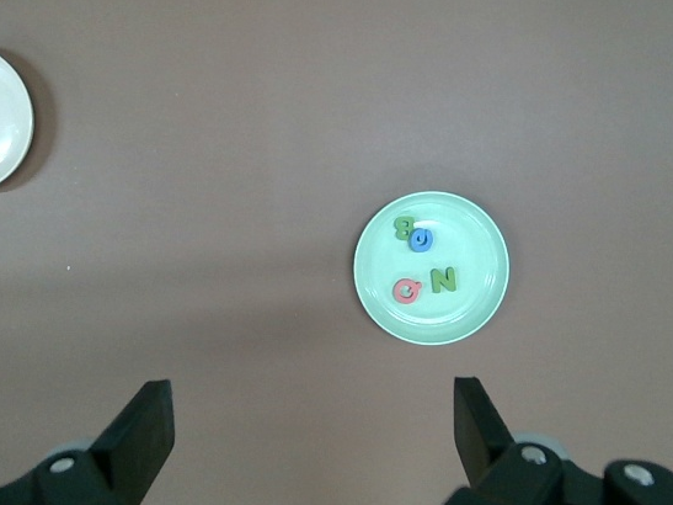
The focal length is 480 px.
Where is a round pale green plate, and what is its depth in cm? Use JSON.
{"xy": [453, 304], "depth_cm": 63.0}
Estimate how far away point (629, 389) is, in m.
0.631
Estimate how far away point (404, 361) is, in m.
0.641
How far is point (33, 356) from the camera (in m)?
0.659
